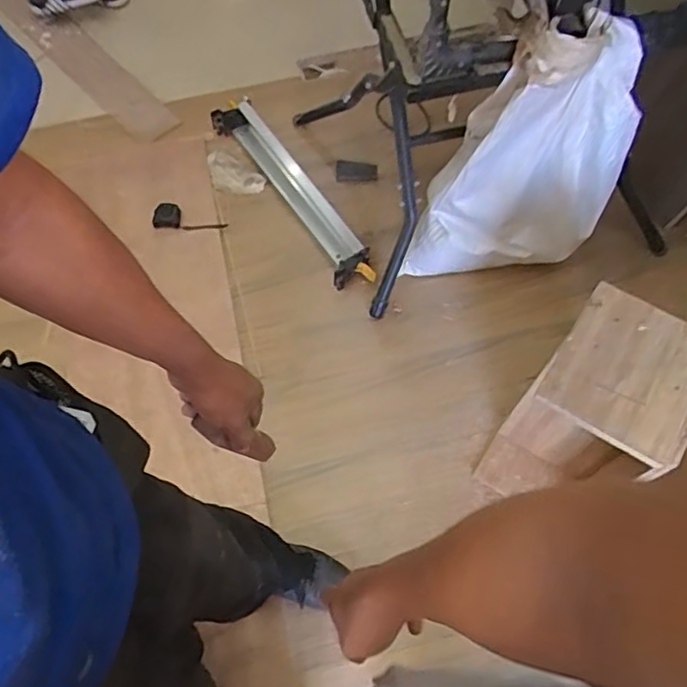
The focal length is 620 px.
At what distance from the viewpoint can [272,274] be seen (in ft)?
5.178

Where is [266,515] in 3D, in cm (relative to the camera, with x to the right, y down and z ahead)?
(-16.0, 35.8, 128.1)

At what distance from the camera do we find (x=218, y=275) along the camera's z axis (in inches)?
62.73

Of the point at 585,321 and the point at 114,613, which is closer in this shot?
the point at 114,613

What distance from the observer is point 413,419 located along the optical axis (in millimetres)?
1435

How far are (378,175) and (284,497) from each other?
3.015ft

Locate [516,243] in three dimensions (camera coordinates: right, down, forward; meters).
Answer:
(0.381, -0.220, 1.408)

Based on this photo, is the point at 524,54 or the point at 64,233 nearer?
the point at 64,233

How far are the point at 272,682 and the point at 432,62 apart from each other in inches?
45.48

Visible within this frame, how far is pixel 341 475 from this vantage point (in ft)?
4.520

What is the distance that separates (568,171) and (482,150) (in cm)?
17.7

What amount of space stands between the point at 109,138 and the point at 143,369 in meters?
0.777

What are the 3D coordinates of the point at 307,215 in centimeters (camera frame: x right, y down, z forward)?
(-9.5, -33.4, 163.4)

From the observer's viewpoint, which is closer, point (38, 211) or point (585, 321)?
point (38, 211)

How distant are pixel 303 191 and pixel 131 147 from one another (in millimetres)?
508

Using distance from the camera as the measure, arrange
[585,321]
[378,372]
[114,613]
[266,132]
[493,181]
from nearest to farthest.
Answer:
[114,613] → [585,321] → [493,181] → [378,372] → [266,132]

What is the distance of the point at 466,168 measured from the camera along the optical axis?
1202 mm

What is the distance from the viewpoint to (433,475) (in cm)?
137.8

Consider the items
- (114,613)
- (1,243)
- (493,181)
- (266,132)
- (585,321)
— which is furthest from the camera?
(266,132)

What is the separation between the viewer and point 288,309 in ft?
5.082

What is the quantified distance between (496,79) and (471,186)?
0.201m

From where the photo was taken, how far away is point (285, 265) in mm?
1583

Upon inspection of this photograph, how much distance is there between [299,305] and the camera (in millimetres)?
1548
